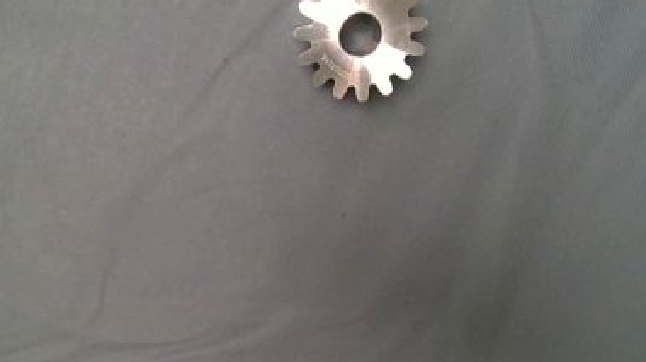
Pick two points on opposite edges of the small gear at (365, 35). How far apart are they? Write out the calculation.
Actual size ≈ 4.7 cm
Edges: (307, 0), (404, 60)
Size in the image = √((404 − 307)² + (60 − 0)²) = 114 px
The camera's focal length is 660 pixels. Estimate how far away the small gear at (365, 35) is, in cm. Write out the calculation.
Distance = focal length × actual size ÷ size in the image = 660 × 4.7 ÷ 114 = 27.2 cm
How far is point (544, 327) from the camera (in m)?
0.335
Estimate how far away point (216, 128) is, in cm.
29.7
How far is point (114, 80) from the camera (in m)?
0.288
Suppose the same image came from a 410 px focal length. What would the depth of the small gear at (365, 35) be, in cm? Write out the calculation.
Distance = focal length × actual size ÷ size in the image = 410 × 4.7 ÷ 114 = 16.9 cm
